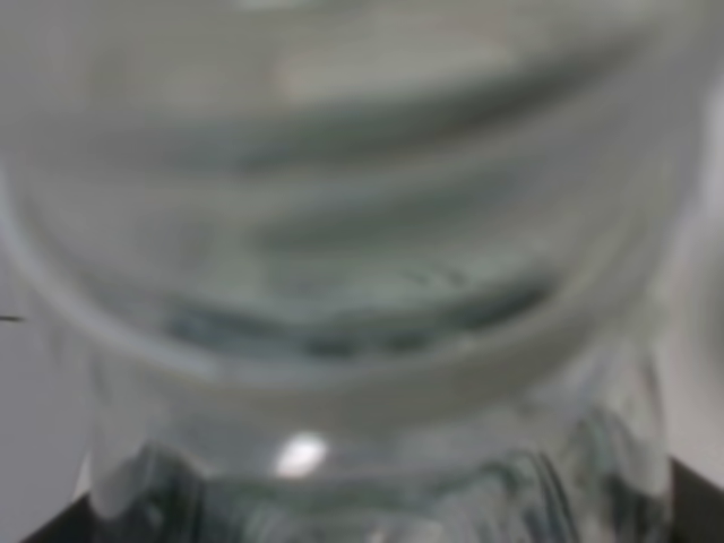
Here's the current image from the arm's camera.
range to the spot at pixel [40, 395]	56 centimeters
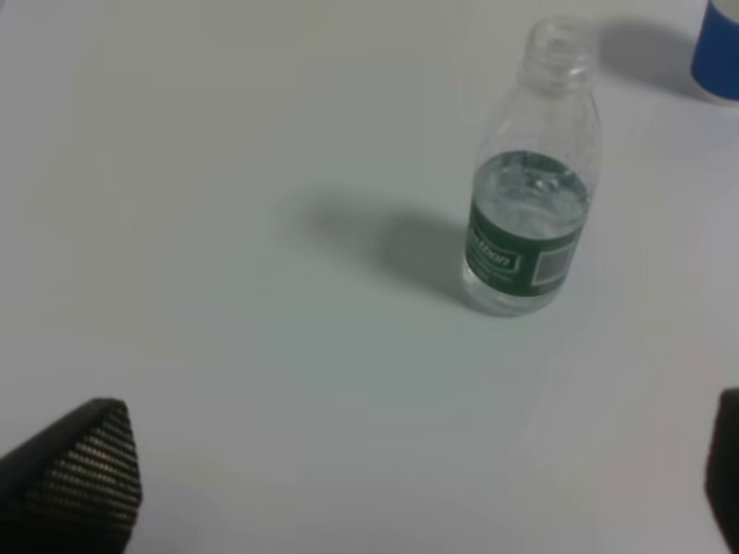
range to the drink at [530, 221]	35 centimeters
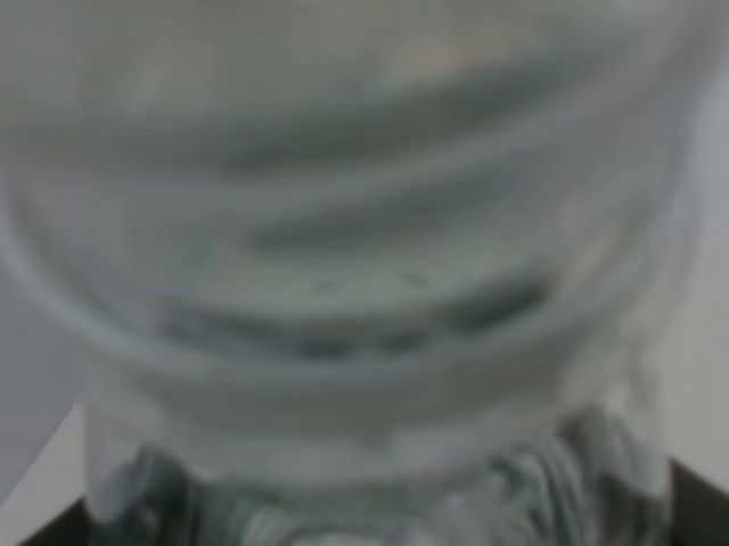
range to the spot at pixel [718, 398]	25 centimeters
